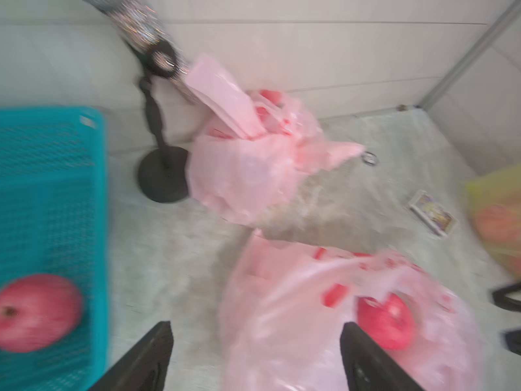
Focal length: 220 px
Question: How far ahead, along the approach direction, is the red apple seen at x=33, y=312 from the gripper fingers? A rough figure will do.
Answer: Approx. 10 cm.

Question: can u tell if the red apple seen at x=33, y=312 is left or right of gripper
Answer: Left.

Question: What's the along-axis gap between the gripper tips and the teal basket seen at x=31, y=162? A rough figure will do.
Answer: Approx. 27 cm.

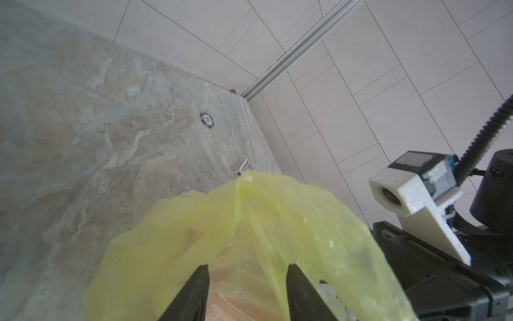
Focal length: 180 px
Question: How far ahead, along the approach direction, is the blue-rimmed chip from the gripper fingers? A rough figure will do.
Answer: Approx. 34 cm.

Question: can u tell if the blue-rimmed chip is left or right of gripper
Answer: Left.

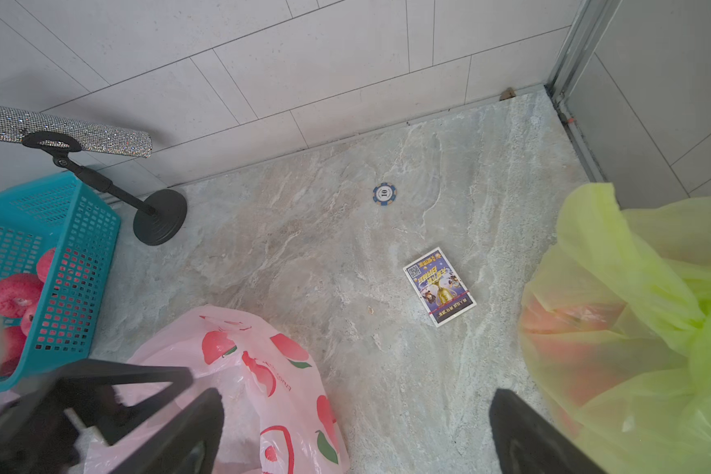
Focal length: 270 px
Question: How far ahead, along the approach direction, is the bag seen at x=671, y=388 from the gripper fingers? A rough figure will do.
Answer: Approx. 5 cm.

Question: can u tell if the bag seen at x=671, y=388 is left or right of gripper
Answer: Right.

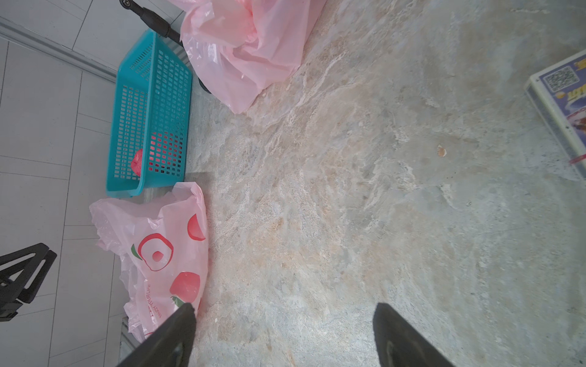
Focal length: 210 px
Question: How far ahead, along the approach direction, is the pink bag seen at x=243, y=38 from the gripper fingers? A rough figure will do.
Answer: Approx. 26 cm.

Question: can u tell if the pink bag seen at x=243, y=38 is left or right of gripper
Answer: Left.

